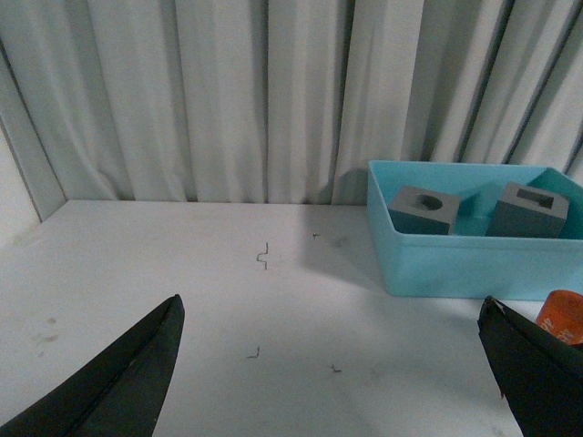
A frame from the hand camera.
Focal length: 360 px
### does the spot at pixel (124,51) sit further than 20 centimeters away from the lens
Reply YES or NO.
YES

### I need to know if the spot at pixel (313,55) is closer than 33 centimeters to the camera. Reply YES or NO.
NO

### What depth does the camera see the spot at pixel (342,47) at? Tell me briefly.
That's 53.8 centimeters.

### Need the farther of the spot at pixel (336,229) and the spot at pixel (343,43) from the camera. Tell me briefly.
I'd go with the spot at pixel (336,229).

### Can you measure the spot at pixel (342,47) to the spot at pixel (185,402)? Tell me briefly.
I'd say 50.8 centimeters.

